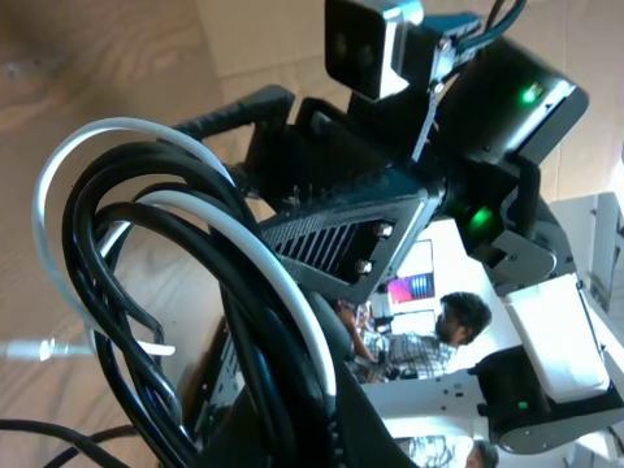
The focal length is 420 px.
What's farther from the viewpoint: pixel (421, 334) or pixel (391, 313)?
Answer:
Pixel (391, 313)
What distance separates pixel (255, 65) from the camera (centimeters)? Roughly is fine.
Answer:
85 cm
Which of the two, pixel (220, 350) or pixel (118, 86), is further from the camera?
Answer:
Pixel (220, 350)
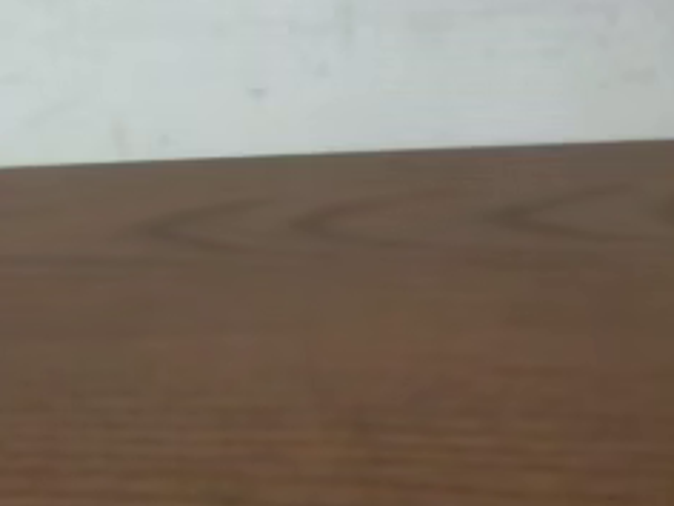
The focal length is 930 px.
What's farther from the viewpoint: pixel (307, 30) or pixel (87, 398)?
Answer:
Pixel (307, 30)
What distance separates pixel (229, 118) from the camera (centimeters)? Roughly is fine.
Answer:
60 cm
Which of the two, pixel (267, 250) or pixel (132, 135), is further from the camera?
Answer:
Pixel (132, 135)
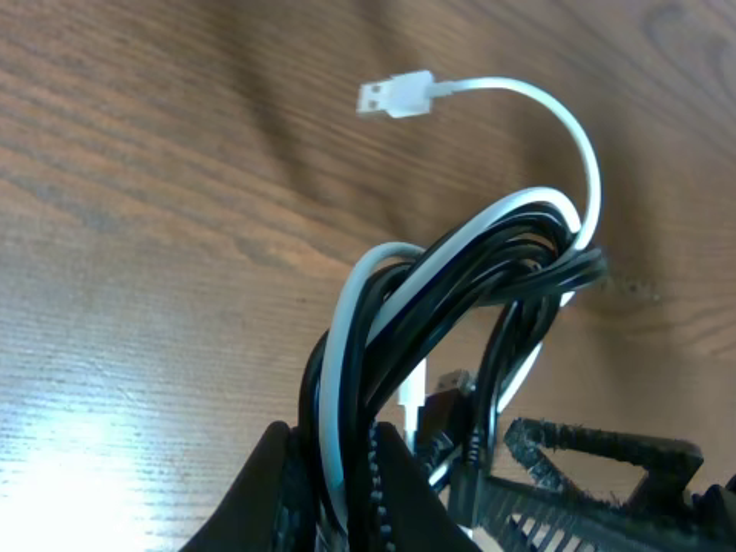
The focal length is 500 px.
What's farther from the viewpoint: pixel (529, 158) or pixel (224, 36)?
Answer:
Pixel (529, 158)
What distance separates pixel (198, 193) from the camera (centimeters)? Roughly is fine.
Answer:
27 cm
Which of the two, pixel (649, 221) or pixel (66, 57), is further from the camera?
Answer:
Pixel (649, 221)
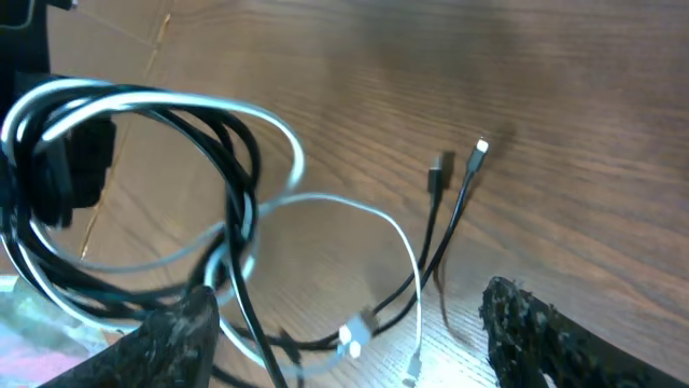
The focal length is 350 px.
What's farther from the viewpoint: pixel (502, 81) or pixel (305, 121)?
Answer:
Pixel (305, 121)
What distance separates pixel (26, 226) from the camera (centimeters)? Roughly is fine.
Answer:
12 cm
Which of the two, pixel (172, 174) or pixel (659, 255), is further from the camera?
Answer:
Pixel (172, 174)
